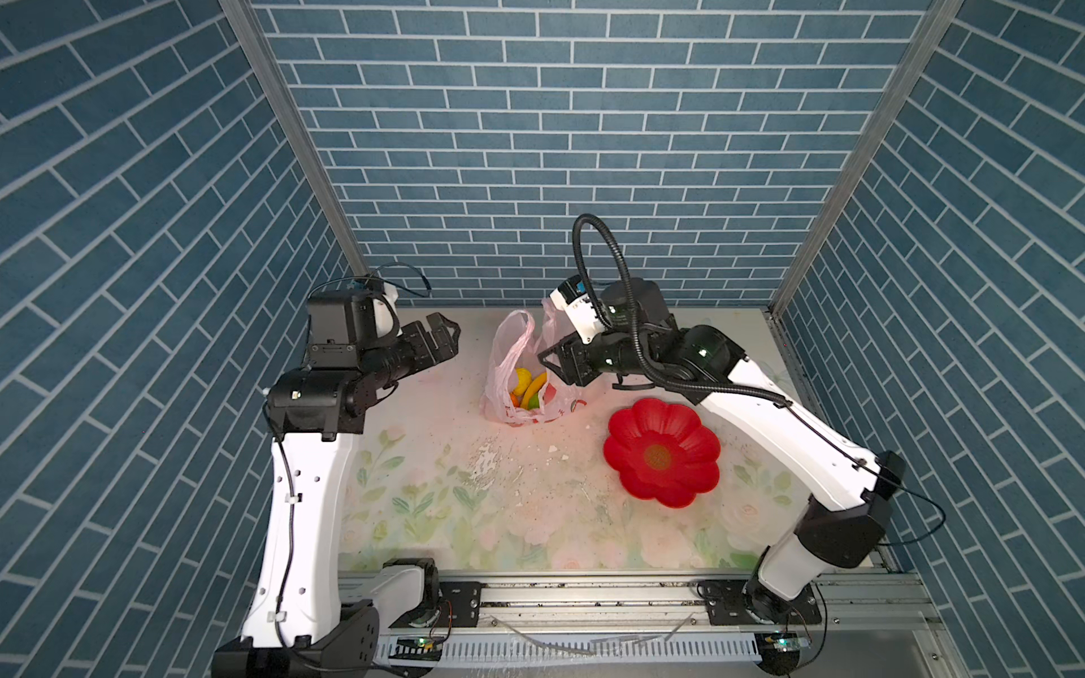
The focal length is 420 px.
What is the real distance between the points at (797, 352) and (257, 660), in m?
1.273
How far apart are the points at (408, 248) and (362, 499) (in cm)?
62.8
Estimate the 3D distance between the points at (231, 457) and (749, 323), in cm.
124.6
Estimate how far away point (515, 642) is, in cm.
71.7
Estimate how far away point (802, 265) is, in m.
1.141
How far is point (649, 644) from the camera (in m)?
0.717
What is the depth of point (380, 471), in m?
0.915
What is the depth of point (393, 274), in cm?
117.6
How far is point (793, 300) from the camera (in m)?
1.207
